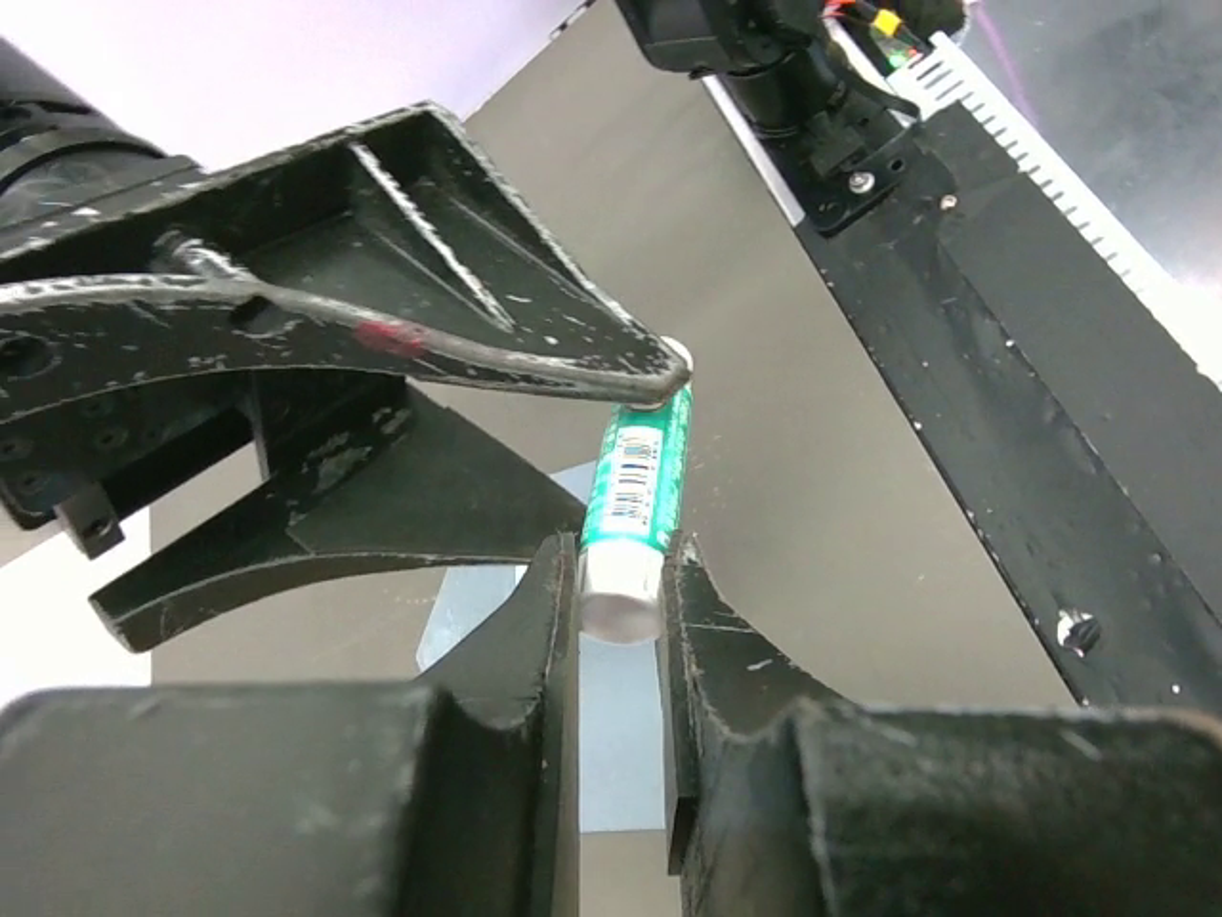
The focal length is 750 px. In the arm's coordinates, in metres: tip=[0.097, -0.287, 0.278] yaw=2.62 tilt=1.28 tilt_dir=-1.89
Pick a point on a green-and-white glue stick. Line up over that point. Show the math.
Green-and-white glue stick: at (642, 463)
Where the gripper would land: (625, 555)
Gap right in the image ≈ 0.004 m
Gap up in the image ≈ 0.019 m
Image right, in the arm's axes = (cos(yaw), sin(yaw)) = (cos(2.62), sin(2.62)) = (-0.867, 0.498)
Image up, in the arm's axes = (-sin(yaw), cos(yaw)) = (-0.498, -0.867)
Move = gap right × image right + gap up × image up = 0.004 × (-0.867, 0.498) + 0.019 × (-0.498, -0.867) = (-0.013, -0.014) m
Target = tip + move = (0.097, -0.287) + (-0.013, -0.014) = (0.084, -0.301) m
Distance to move = √((-0.013)² + (-0.014)²) = 0.019 m
Lined up before the move (within 0.02 m)? 0.019 < 0.02, so yes
